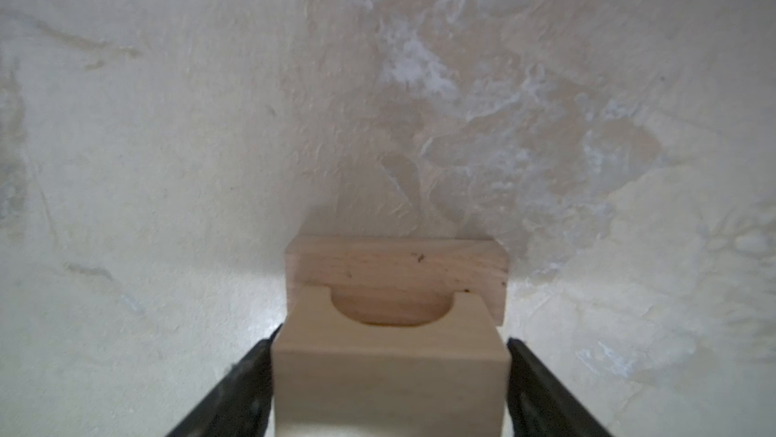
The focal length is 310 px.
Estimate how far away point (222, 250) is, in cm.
11.7
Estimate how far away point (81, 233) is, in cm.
11.7
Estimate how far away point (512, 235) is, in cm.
11.5
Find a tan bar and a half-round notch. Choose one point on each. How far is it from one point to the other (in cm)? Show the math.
Tan bar: pixel (397, 267), depth ~ 10.2 cm
Half-round notch: pixel (391, 309), depth ~ 10.5 cm
Offset across the image ~ 1.4 cm
Depth offset = 10.5 - 10.2 = 0.3 cm
Straight-line distance = sqrt(offset across the image**2 + depth offset**2) = sqrt(1.4**2 + 0.3**2) = 1.4 cm
